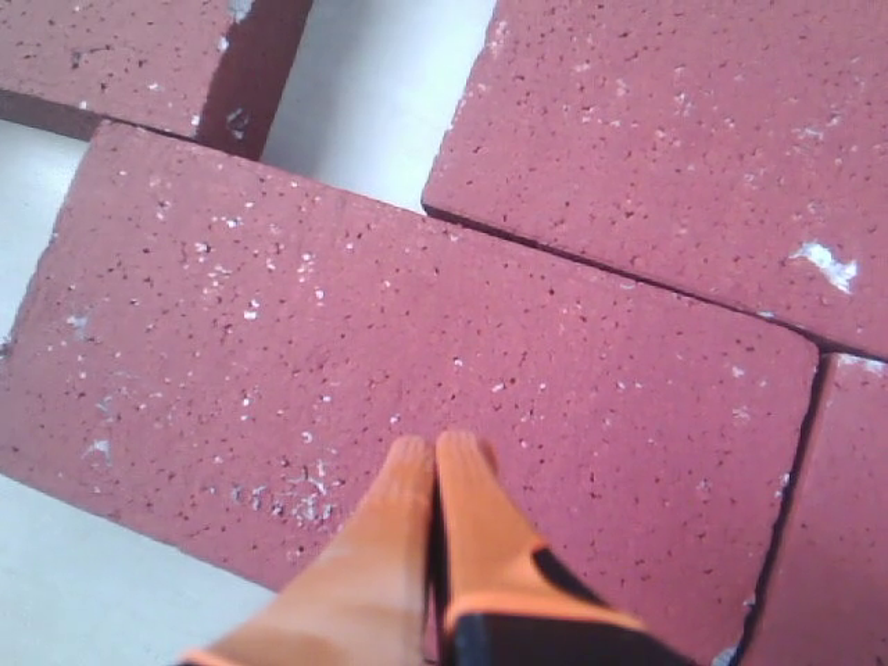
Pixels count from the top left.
(1) I need the distance from the fingertips to the brick at 695,146. Give it in inches. Leave out the unit.
Solution: 5.4
